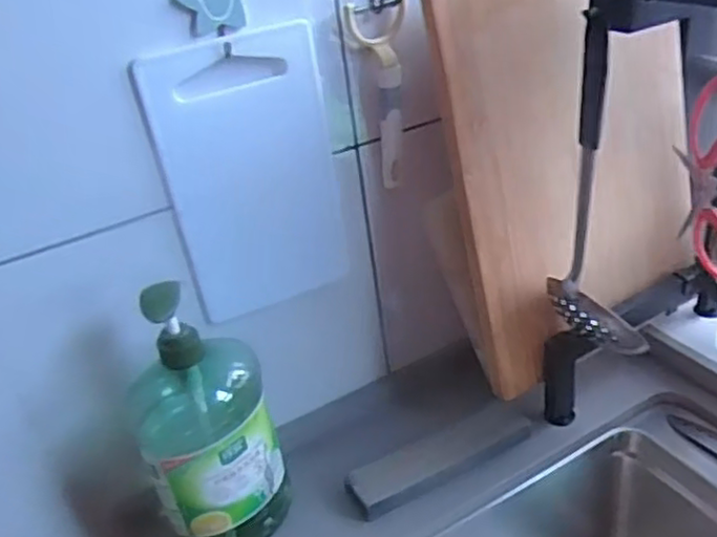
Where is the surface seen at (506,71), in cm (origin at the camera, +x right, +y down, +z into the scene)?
(13.7, -18.1, 67.8)

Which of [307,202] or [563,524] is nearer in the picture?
[307,202]

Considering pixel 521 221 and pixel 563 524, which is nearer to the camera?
pixel 521 221

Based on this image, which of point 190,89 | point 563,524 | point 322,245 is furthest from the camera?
point 563,524

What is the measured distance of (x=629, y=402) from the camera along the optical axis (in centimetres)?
79.3

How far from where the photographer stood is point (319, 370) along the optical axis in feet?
2.589

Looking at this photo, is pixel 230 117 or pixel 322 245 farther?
pixel 322 245

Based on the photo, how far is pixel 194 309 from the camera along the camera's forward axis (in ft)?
2.227

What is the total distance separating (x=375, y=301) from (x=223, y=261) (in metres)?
0.185

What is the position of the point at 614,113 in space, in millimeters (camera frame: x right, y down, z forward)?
(259, -156, 738)

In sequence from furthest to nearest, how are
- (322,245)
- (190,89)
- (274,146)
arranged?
(322,245)
(274,146)
(190,89)

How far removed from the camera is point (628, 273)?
0.798m

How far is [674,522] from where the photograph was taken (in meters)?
0.829

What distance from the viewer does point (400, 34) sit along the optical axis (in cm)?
65.8

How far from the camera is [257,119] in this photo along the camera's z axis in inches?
25.37

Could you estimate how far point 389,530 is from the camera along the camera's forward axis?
28.30 inches

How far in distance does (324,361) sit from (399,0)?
14.59 inches

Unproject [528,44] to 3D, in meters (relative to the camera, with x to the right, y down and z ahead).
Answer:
(0.158, -0.208, 0.683)

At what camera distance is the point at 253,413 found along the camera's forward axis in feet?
2.112

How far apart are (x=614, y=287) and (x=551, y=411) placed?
0.499 feet

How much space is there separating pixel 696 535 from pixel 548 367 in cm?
27.9

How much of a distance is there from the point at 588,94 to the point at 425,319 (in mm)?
328

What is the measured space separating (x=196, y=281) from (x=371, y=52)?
258 millimetres
